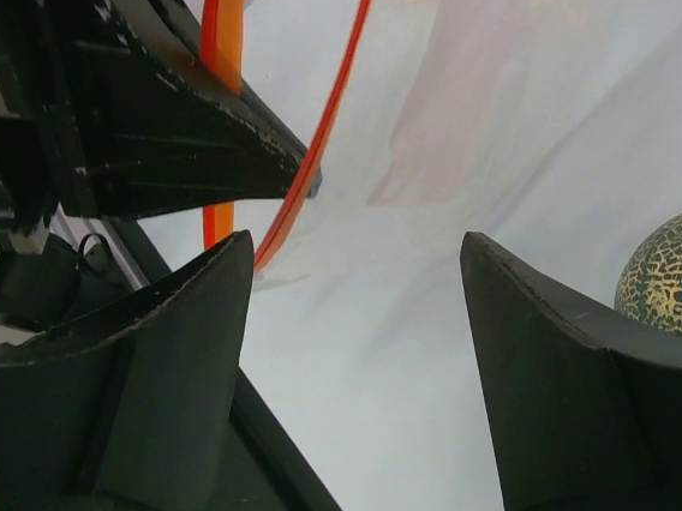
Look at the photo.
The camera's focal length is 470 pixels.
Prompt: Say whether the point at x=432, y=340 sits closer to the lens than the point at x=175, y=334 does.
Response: No

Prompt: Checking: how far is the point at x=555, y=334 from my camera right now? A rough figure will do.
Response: Roughly 8 centimeters

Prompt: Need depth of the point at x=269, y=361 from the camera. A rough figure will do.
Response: Roughly 44 centimeters

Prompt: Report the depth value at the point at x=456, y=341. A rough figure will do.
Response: Roughly 37 centimeters

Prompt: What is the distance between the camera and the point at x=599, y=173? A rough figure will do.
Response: Roughly 38 centimeters

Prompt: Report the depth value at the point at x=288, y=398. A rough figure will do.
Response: Roughly 41 centimeters

